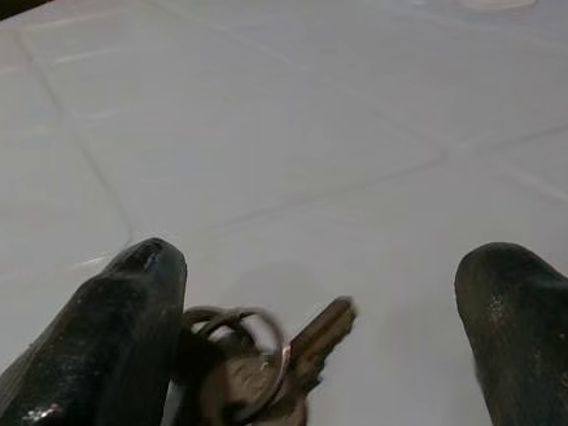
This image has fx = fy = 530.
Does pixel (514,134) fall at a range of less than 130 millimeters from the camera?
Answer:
No
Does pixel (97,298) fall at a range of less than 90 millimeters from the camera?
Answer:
Yes
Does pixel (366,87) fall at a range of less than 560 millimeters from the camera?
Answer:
Yes
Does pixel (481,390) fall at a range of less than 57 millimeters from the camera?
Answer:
No
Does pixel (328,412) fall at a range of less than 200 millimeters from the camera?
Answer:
Yes
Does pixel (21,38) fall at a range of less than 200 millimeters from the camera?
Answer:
No
